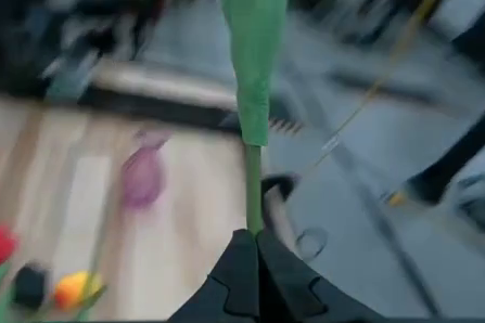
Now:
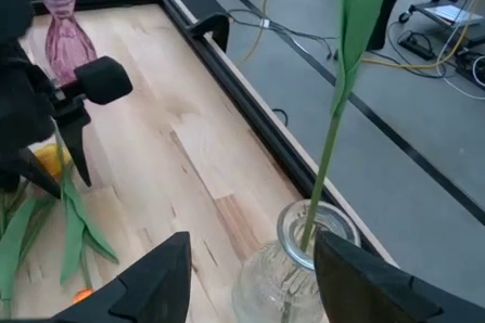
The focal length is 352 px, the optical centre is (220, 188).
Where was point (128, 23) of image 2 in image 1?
[205, 151]
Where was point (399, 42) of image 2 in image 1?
[458, 204]
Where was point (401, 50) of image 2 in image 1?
[458, 213]
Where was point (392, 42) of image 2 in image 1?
[450, 201]
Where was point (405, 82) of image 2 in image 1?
[455, 247]
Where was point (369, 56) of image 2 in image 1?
[423, 209]
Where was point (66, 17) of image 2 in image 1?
[150, 154]
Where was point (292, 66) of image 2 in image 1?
[345, 194]
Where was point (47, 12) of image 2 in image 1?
[138, 120]
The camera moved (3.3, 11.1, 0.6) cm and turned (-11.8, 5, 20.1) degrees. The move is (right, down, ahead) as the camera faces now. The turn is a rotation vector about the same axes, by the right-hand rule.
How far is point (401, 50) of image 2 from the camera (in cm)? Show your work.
Same point in image 1: (458, 213)
Lens distortion: small
Without the rotation = (458, 213) rotated by (11.8, -5, -20.1) degrees = (404, 66)
Parallax in y = 66 − 50 = 16 px
Pixels from centre = 66 − 188 = -122 px
Depth = (focal length × move down − pixels from centre × move ahead) / parallax = (352 × 11.1 − (-122) × 0.6) / 16 = (3907.2 − (-73.2)) / 16 = 3980.4 / 16 = 248.8 cm
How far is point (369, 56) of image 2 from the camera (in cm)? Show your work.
Same point in image 1: (423, 209)
Lens distortion: small
Without the rotation = (423, 209) rotated by (11.8, -5, -20.1) degrees = (372, 73)
Parallax in y = 73 − 56 = 17 px
Pixels from centre = 73 − 188 = -115 px
Depth = (focal length × move down − pixels from centre × move ahead) / parallax = (352 × 11.1 − (-115) × 0.6) / 17 = (3907.2 − (-69)) / 17 = 3976.2 / 17 = 233.9 cm
